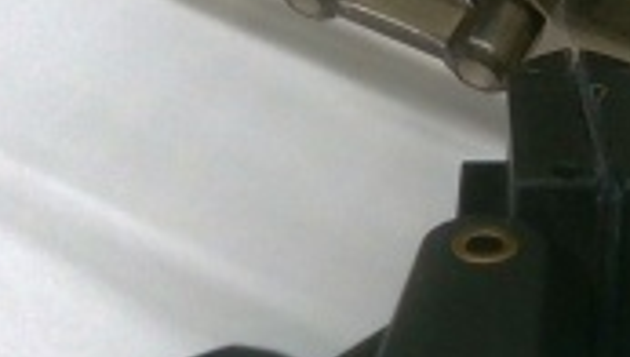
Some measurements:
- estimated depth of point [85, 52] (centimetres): 20.9
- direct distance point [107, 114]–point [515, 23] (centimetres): 13.0
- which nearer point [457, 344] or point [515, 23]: point [457, 344]
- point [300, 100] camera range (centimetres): 19.6
